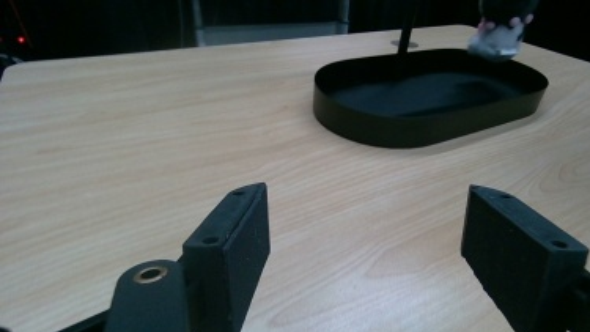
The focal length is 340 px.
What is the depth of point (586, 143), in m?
0.342
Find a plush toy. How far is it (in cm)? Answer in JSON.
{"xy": [494, 43], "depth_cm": 40.3}
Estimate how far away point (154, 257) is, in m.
0.196
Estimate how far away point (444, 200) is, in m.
0.255
